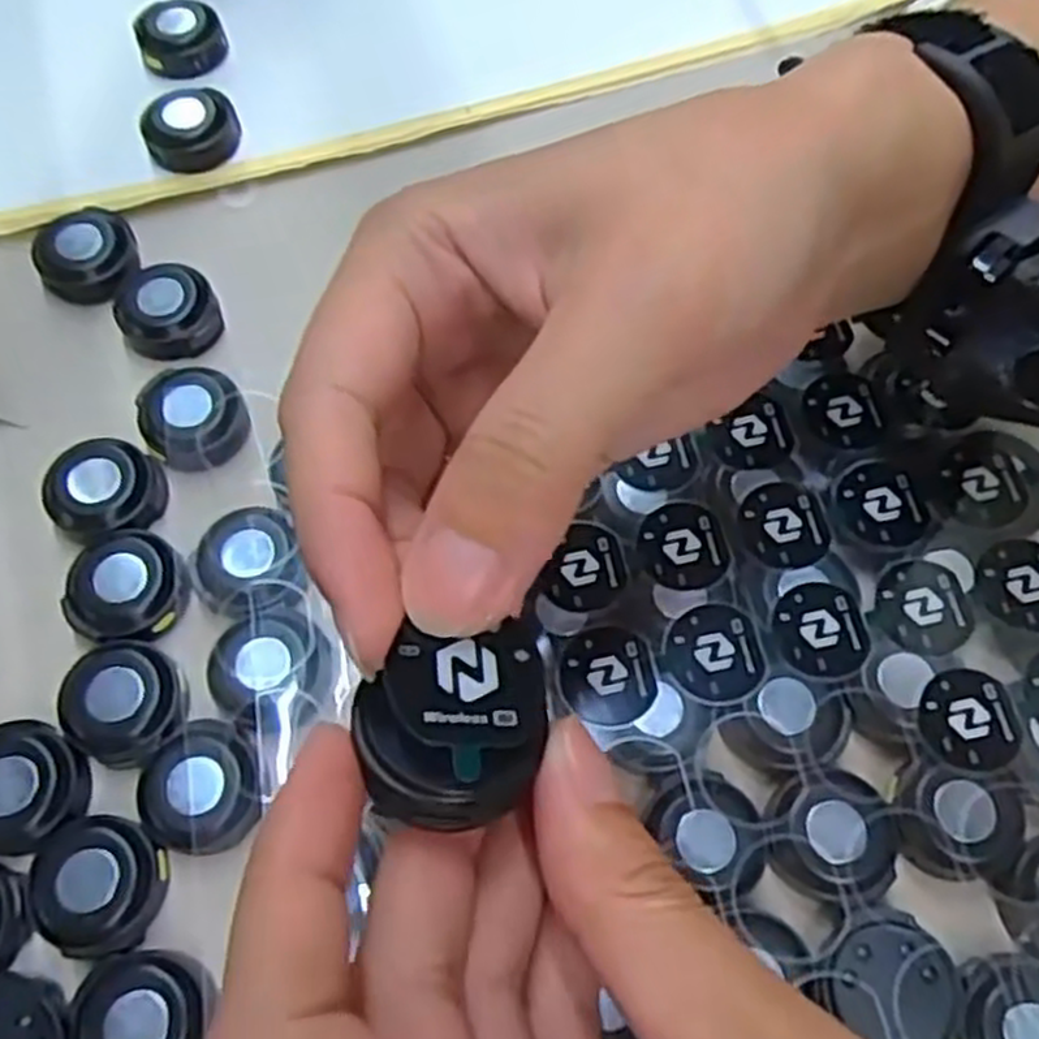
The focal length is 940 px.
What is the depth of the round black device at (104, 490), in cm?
26.0
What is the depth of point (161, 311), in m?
0.281
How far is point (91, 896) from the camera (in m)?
0.216
